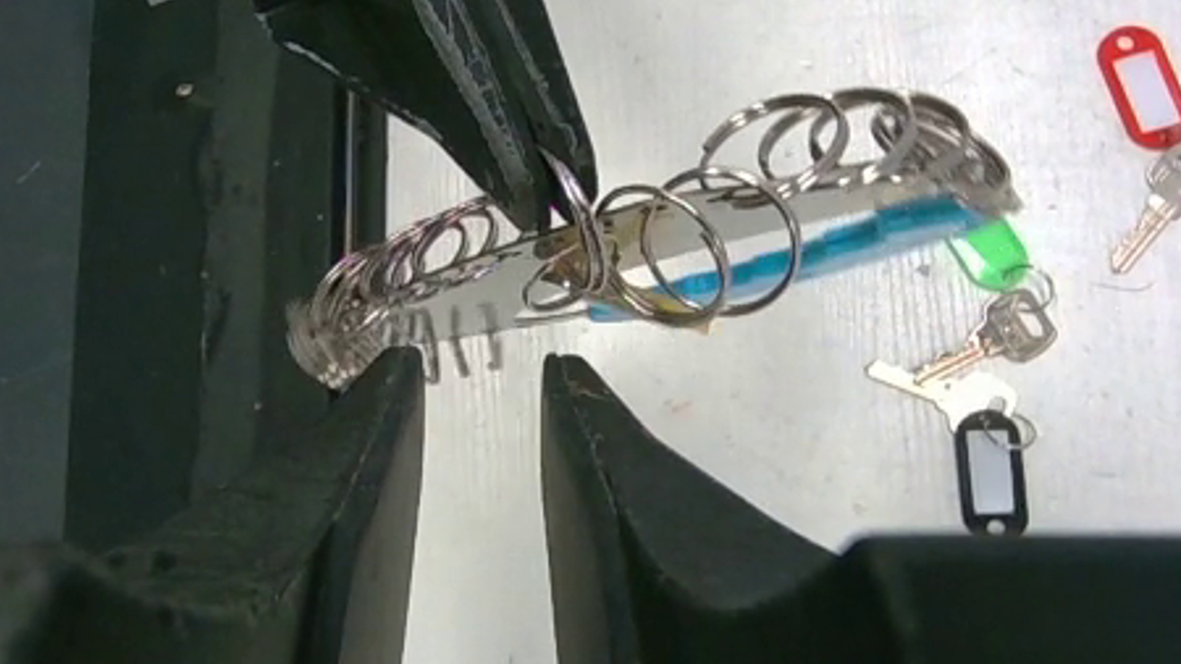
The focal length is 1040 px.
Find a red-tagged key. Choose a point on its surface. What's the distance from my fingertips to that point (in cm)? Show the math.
Where the fingertips would meet: at (480, 378), depth ≈ 14.9 cm
Red-tagged key: at (1150, 101), depth ≈ 38.2 cm
Ahead = object depth - fingertip depth = 38.2 - 14.9 = 23.3 cm
Right of the fingertips ≈ 24.5 cm
Down from the fingertips ≈ -7.4 cm
Total distance = sqrt(ahead^2 + right^2 + down^2) = sqrt(23.3^2 + 24.5^2 + (-7.4)^2) = 34.6 cm
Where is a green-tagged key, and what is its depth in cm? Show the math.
Location: (993, 258)
Opposite edges: (964, 272), (1021, 243)
Span in the image = sqrt((1021 - 964)^2 + (272 - 243)^2) = 64 px
Physical span ≈ 2.3 cm
Depth = focal length * physical span / span in the image = 1040 * 2.3 / 64 = 37.4 cm
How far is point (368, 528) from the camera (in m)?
0.087
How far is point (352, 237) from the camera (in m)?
0.467
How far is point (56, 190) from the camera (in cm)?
51.2
